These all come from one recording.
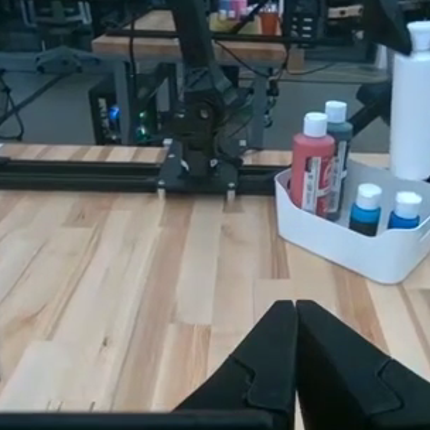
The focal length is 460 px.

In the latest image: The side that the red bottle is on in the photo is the right.
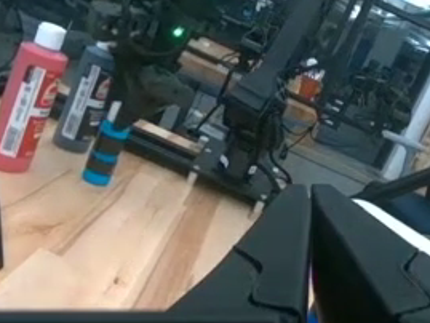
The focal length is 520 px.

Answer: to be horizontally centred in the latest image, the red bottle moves right.
